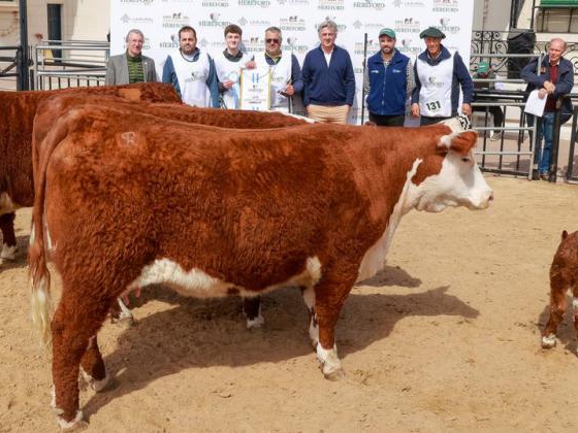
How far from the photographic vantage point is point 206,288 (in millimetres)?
4444

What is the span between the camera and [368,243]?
4.88 m

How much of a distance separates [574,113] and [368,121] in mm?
2893

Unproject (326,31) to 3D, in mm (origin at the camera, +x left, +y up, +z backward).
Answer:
(-459, 2267, -9468)

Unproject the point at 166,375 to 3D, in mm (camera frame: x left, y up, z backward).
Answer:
(784, -1023, -4915)

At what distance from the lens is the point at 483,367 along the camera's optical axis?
5.20 m

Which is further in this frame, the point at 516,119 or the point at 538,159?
the point at 516,119

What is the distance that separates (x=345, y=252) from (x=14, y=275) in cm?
348

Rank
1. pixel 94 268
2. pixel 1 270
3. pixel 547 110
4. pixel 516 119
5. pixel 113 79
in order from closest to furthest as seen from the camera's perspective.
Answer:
pixel 94 268
pixel 1 270
pixel 113 79
pixel 547 110
pixel 516 119

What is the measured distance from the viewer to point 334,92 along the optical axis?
374 inches

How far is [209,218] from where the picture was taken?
14.0ft

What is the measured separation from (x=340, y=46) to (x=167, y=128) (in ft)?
19.6

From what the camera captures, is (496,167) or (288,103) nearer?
(288,103)

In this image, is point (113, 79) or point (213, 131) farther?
point (113, 79)

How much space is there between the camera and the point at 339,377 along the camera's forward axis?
4942 mm

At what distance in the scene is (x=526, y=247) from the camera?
781cm

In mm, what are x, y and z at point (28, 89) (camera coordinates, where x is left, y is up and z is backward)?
(3697, 1809, -10788)

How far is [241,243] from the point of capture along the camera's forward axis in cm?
437

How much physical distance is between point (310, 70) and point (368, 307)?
416 cm

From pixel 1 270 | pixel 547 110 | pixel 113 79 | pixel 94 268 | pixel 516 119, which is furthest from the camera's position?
pixel 516 119

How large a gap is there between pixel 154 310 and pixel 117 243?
207cm

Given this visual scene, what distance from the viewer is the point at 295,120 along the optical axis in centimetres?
612

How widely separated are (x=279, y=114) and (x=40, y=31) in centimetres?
2681
